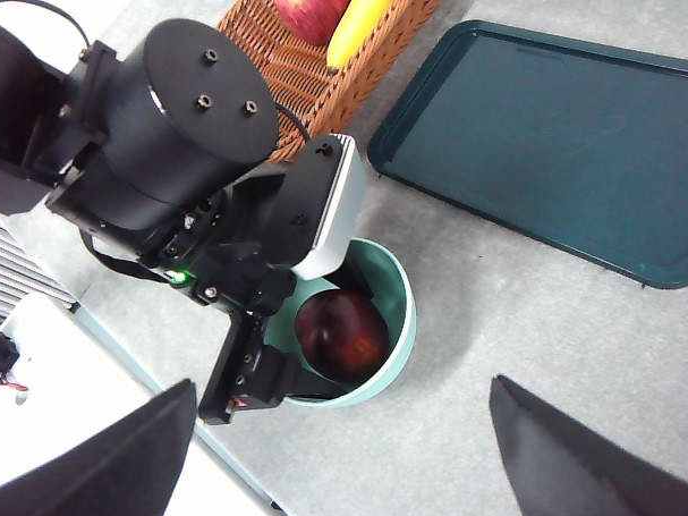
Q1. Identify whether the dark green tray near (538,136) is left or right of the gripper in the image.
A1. right

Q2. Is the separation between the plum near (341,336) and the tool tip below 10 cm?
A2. no

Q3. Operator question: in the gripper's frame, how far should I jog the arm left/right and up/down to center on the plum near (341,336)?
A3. left 2 mm, then down 80 mm

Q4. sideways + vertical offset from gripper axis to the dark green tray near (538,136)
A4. right 146 mm, then up 27 mm

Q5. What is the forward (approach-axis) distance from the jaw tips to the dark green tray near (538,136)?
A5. 291 mm

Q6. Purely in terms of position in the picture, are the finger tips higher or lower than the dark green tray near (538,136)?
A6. lower

